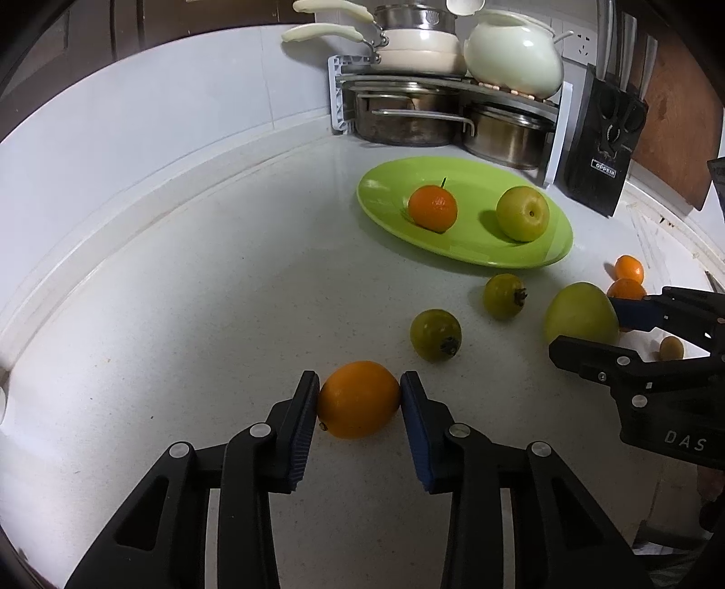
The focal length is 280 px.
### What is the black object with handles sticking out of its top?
A knife block

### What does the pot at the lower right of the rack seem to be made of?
Shiny metal, likely stainless steel

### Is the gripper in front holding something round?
Yes, it is holding a round orange fruit.

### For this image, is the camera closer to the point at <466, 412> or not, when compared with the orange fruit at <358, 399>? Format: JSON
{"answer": false}

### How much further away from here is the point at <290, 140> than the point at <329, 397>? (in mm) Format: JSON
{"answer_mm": 303}

